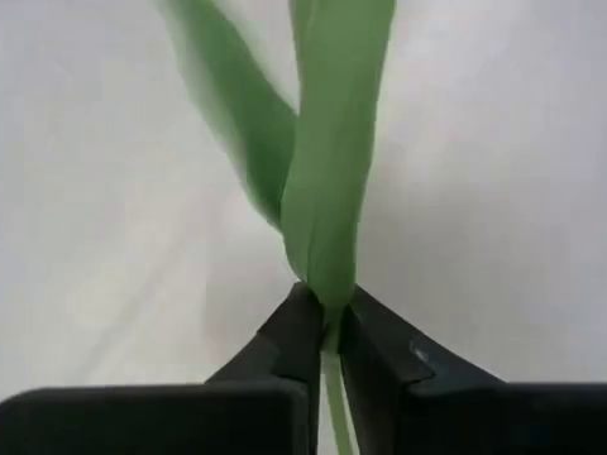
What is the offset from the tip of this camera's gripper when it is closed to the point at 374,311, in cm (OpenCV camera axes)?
(0.8, -0.2, -2.4)

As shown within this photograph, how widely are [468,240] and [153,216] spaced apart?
0.101m

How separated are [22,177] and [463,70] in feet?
0.483

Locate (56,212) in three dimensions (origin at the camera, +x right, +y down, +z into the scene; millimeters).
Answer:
(-84, -5, 136)

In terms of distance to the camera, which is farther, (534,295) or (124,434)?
(534,295)

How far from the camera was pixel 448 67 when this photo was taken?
122mm

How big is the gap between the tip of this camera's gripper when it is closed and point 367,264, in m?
0.027

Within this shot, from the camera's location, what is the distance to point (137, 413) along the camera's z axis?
0.035 m

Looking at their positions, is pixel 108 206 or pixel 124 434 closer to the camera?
pixel 124 434

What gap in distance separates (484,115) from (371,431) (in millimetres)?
95

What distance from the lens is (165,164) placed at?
133 millimetres

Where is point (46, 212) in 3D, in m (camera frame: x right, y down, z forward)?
(-0.088, -0.005, 0.137)

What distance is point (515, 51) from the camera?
0.121 m

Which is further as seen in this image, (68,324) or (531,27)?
(68,324)

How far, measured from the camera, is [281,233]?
0.133 m

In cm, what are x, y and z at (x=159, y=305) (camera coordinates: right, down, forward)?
(-4.9, 2.6, 13.7)

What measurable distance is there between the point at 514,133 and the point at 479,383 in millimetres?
91

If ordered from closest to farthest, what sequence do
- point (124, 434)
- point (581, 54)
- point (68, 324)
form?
point (124, 434), point (581, 54), point (68, 324)

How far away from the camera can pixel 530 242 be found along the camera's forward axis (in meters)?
0.126

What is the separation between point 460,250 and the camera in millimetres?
127

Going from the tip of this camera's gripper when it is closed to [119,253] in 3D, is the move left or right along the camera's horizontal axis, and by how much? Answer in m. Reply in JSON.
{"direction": "left", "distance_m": 0.069}

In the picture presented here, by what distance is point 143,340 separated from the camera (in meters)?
0.138

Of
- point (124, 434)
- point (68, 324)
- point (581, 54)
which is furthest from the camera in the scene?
point (68, 324)

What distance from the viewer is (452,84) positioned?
12.3cm

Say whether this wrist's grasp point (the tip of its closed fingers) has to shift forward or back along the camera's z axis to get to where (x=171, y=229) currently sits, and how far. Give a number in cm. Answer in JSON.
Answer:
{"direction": "forward", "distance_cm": 2.4}

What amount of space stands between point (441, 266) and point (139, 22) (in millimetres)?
123

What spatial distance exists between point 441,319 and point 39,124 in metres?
0.147
